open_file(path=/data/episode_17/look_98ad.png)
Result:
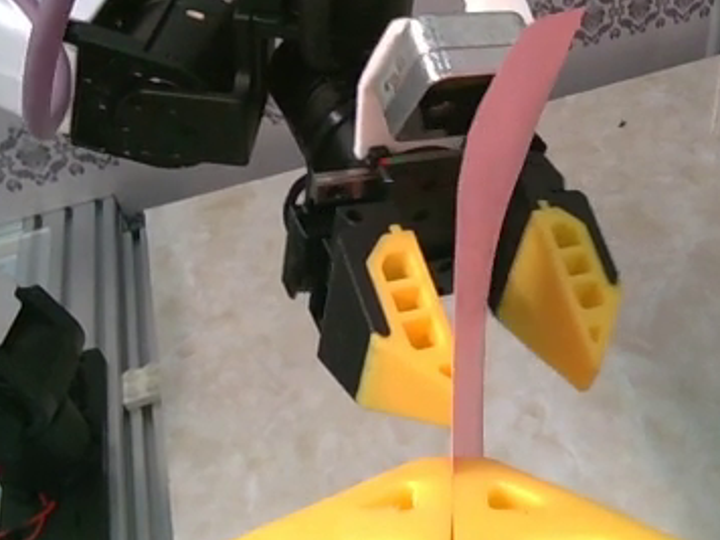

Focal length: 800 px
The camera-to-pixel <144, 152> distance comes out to 0.35 m.
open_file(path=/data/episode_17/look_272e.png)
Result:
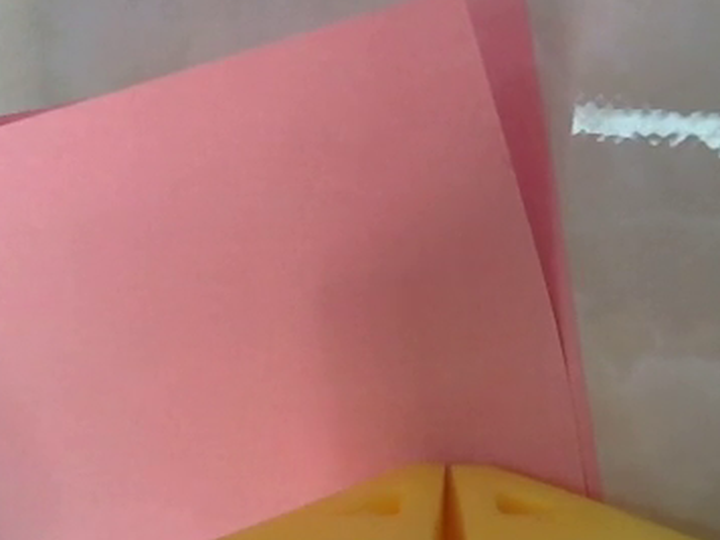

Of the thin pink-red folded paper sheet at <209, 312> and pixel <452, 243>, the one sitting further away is the thin pink-red folded paper sheet at <209, 312>.
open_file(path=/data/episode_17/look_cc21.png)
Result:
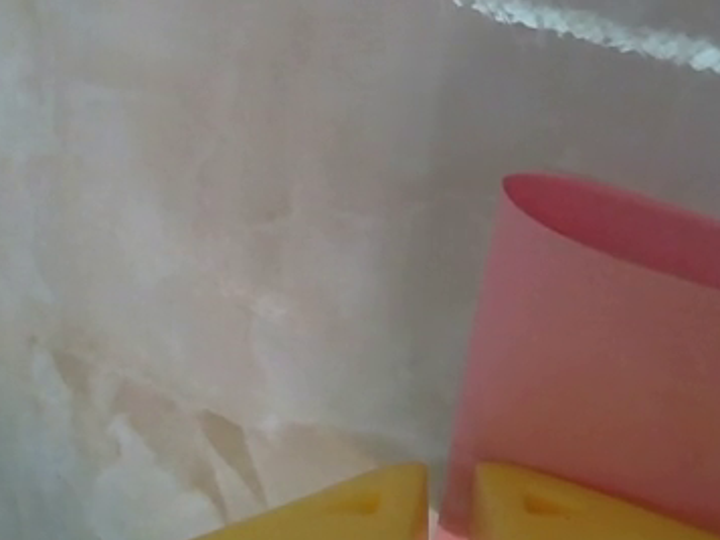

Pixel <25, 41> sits 0.13 m from the camera.
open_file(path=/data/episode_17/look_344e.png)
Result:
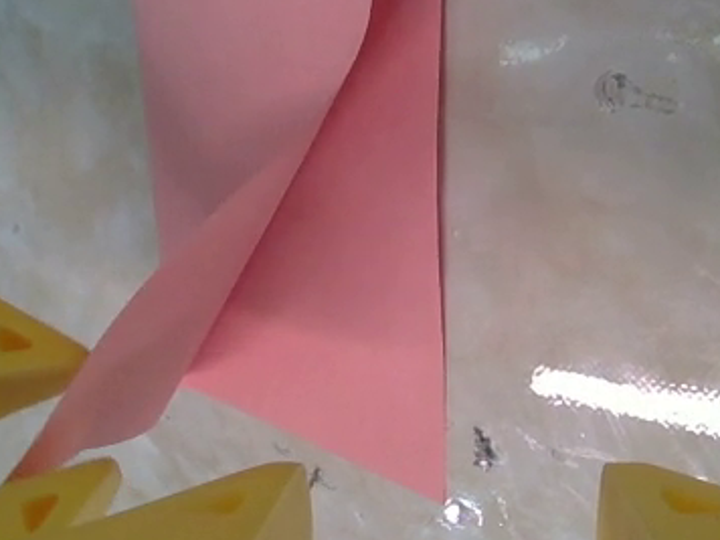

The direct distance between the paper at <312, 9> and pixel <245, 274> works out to 0.07 m.
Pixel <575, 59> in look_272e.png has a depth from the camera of 0.07 m.
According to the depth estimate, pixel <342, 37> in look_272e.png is 0.09 m from the camera.
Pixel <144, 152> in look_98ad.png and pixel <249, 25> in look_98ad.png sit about 0.07 m from each other.
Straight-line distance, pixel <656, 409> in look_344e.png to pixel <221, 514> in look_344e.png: 0.08 m.
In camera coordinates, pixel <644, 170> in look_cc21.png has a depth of 0.07 m.
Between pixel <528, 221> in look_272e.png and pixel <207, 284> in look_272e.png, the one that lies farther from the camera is pixel <207, 284> in look_272e.png.
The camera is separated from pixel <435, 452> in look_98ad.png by 0.57 m.
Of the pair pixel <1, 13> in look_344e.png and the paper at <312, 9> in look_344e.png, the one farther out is pixel <1, 13> in look_344e.png.
